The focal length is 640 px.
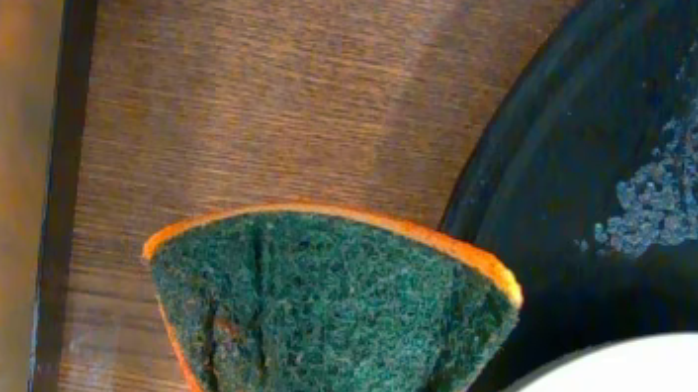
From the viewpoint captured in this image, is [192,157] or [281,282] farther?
[192,157]

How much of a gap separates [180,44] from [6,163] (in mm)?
71

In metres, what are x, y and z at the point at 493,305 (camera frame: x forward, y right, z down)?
(0.096, 0.021, 0.017)

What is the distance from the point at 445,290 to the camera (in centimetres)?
9.4

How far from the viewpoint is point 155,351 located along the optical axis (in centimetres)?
22.5

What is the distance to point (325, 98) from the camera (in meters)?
0.21

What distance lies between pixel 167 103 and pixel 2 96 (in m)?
0.05

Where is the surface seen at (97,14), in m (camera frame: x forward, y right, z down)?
(0.204, -0.080, -0.057)

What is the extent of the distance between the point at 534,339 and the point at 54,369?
0.17 metres

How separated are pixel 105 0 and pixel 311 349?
15.8 centimetres

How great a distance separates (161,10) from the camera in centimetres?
20.4

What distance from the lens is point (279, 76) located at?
0.21 m

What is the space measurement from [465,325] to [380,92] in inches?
5.02

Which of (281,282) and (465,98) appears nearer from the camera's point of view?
(281,282)

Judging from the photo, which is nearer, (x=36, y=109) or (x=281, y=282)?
(x=281, y=282)

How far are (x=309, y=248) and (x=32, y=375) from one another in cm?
13.3

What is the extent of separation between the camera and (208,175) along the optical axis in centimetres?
21.4

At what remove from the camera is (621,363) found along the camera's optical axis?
0.21 meters

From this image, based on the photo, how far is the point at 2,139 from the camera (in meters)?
0.21

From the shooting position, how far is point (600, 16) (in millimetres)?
190

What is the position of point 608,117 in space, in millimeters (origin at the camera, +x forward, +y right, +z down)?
(211, 82, -24)
